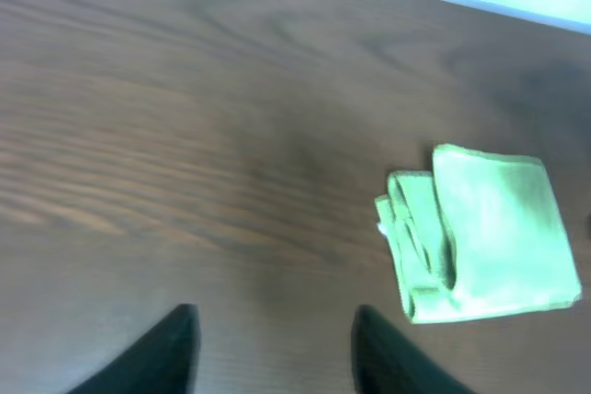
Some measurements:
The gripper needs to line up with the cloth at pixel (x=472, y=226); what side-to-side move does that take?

Right 18.7 centimeters.

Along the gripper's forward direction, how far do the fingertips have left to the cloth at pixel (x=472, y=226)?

Around 21.6 centimeters.

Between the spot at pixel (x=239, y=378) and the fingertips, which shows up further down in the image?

The spot at pixel (x=239, y=378).

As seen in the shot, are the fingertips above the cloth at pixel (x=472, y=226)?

No.

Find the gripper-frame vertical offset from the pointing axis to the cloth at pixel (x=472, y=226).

Down 9.8 centimeters.

